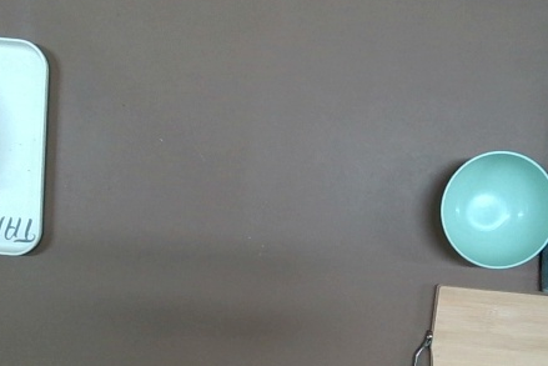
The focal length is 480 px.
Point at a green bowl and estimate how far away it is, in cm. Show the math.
Location: (499, 209)
Opposite edges: (499, 151), (499, 267)
Size in the image = 267 - 151 = 116 px
Physical size ≈ 13.4 cm
Distance = focal length · physical size / size in the image = 480 · 13.4 / 116 = 55.4 cm
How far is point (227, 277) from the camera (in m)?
0.607
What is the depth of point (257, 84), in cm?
58.8
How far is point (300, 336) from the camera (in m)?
0.611
